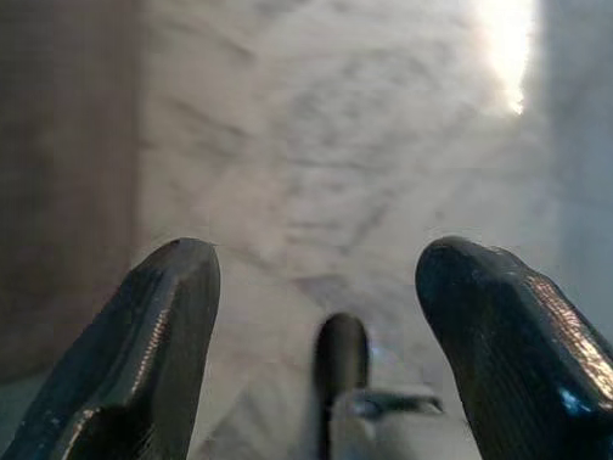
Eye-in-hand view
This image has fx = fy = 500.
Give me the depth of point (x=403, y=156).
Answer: 697 millimetres
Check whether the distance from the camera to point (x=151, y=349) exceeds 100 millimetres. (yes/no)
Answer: No
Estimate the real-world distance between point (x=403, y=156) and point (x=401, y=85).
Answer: 105 millimetres
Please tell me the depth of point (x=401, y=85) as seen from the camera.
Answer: 713 millimetres
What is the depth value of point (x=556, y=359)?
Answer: 63 millimetres
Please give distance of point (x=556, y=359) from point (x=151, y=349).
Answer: 51 millimetres
